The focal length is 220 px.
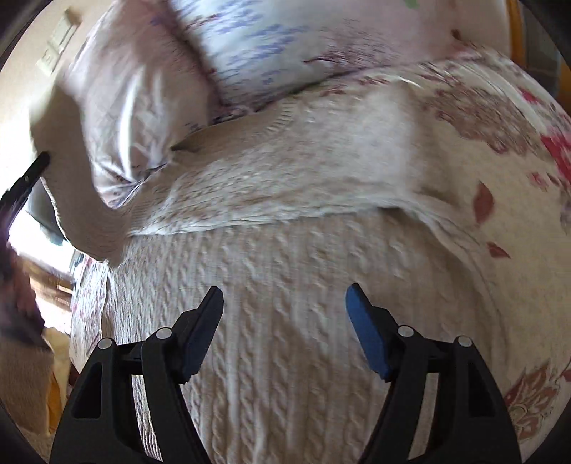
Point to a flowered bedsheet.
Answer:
(518,200)

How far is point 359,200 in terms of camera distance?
165mm

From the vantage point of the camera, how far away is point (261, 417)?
12.0 centimetres

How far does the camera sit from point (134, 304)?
24.3 centimetres

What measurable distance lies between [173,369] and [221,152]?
0.274 meters

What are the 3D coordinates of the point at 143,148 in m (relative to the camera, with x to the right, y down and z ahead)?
(-0.253, -0.150, 0.314)

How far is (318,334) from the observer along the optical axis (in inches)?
5.35

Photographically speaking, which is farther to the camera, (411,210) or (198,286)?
(198,286)

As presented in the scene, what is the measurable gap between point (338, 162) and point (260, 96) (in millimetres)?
205

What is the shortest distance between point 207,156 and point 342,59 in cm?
24.3

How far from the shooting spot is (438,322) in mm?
104

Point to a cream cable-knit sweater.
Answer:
(286, 286)

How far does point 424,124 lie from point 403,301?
6.69 inches

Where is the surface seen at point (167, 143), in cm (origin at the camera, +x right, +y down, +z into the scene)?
(-20.0, -15.1, 31.6)

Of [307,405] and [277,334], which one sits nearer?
[307,405]

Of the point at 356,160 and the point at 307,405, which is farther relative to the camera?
the point at 356,160

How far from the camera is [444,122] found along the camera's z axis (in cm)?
15.8

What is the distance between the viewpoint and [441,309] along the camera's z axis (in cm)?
10.7

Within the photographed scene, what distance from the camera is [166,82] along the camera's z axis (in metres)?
0.247
